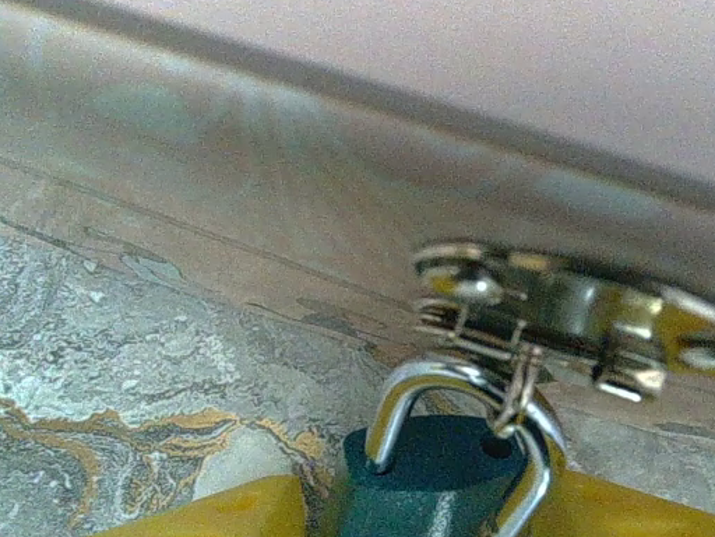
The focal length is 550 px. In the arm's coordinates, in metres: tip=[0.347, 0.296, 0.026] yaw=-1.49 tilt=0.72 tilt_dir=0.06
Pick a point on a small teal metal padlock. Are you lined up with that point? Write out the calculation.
Small teal metal padlock: pixel (421, 498)
Where the gripper would land if lowered vertically: (418, 499)
Gap right in the image ~ -0.001 m
Gap up in the image ~ 0.002 m
Image right, in the arm's axes = (cos(yaw), sin(yaw)) = (cos(-1.49), sin(-1.49)) = (0.081, -0.997)
Image up, in the arm's axes = (-sin(yaw), cos(yaw)) = (0.997, 0.081)
Move = gap right * image right + gap up * image up = -0.001 * (0.081, -0.997) + 0.002 * (0.997, 0.081) = (0.002, 0.001) m
New position = tip + move = (0.347, 0.296) + (0.002, 0.001) = (0.349, 0.297) m
Distance to move = sqrt(0.002**2 + 0.001**2) = 0.002 m
Lined up (within 0.02 m)? 0.002 < 0.02, so yes
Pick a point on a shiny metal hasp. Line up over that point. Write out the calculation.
Shiny metal hasp: pixel (580, 306)
Where the gripper would land if lowered vertically: (418, 499)
Gap right in the image ~ 0.013 m
Gap up in the image ~ 0.020 m
Image right, in the arm's axes = (cos(yaw), sin(yaw)) = (cos(-1.49), sin(-1.49)) = (0.081, -0.997)
Image up, in the arm's axes = (-sin(yaw), cos(yaw)) = (0.997, 0.081)
Move = gap right * image right + gap up * image up = 0.013 * (0.081, -0.997) + 0.020 * (0.997, 0.081) = (0.021, -0.011) m
New position = tip + move = (0.347, 0.296) + (0.021, -0.011) = (0.368, 0.285) m
Distance to move = sqrt(0.021**2 + (-0.011)**2) = 0.024 m
Lined up before the move (within 0.02 m)? 0.024 >= 0.02, so no
